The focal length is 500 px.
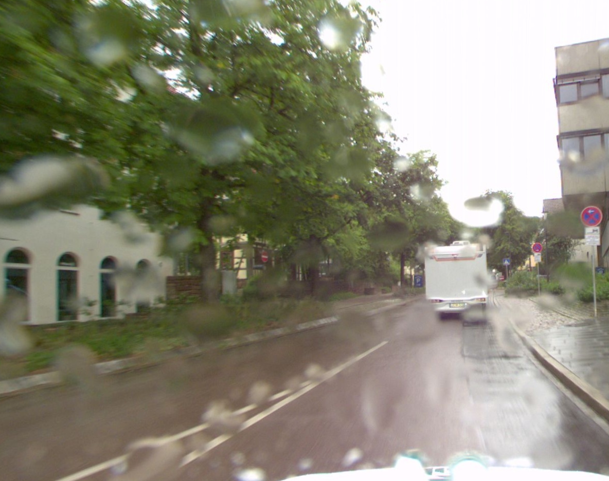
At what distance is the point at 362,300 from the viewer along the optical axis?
33.8 m

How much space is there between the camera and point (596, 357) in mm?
6924

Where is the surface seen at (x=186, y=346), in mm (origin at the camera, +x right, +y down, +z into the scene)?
(-2422, 2345, 11993)

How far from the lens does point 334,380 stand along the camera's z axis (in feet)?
24.0

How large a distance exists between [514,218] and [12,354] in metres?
55.5

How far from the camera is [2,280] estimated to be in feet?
60.0

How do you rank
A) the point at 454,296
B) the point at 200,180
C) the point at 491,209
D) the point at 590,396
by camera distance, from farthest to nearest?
the point at 491,209 > the point at 454,296 > the point at 200,180 > the point at 590,396

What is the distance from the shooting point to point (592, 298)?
1367cm

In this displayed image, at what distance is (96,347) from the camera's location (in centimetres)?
1081

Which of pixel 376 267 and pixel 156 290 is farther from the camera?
pixel 376 267

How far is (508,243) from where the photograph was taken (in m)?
53.9

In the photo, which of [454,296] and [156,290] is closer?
[454,296]

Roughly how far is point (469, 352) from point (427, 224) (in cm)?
2689

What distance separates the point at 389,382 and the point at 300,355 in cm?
342

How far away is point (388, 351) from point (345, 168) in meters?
6.90

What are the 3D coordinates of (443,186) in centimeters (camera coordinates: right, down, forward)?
(1200, -467, 4152)

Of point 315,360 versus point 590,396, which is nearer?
point 590,396

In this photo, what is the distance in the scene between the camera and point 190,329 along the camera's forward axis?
42.4 feet

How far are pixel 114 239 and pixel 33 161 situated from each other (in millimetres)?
11812

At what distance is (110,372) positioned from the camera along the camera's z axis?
400 inches

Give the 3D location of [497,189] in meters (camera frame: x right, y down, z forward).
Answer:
(25.37, -6.84, 62.08)

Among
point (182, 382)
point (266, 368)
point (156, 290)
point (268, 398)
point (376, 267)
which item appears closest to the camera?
point (268, 398)

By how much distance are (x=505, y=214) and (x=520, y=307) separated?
39653 mm
